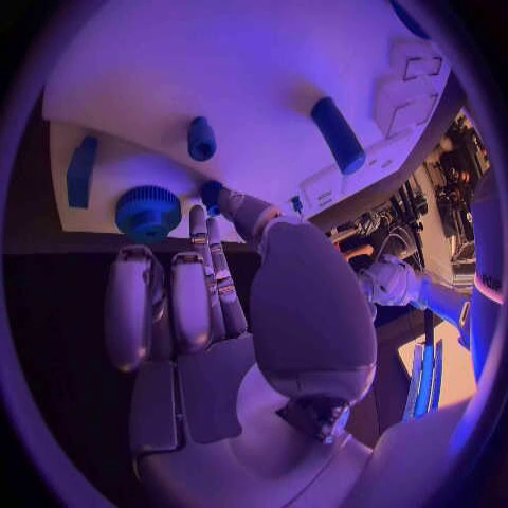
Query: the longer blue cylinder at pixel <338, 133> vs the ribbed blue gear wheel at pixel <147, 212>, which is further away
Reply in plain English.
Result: As for the longer blue cylinder at pixel <338, 133> and the ribbed blue gear wheel at pixel <147, 212>, the farther away is the ribbed blue gear wheel.
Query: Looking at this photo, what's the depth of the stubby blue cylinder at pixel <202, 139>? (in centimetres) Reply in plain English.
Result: In camera coordinates, the stubby blue cylinder at pixel <202, 139> has a depth of 5 centimetres.
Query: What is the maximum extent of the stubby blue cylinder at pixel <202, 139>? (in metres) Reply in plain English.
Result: The actual length of the stubby blue cylinder at pixel <202, 139> is close to 0.02 metres.
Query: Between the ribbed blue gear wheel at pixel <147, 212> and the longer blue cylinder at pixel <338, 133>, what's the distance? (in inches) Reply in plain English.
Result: The ribbed blue gear wheel at pixel <147, 212> and the longer blue cylinder at pixel <338, 133> sit about 5 inches from each other.
